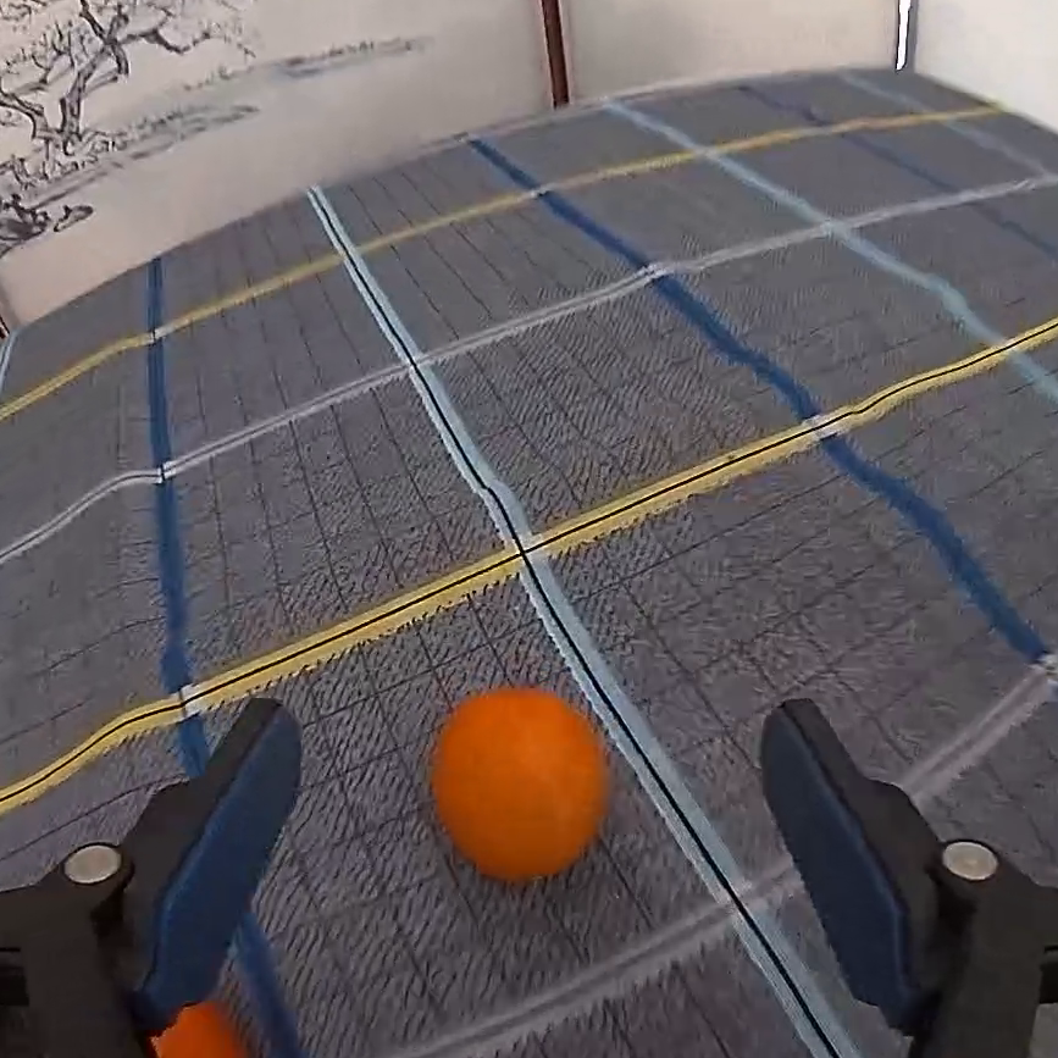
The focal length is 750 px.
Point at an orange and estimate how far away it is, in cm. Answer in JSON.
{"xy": [520, 781], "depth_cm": 13.5}
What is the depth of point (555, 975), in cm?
13.4
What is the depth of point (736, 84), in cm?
47.6
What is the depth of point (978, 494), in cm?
20.2
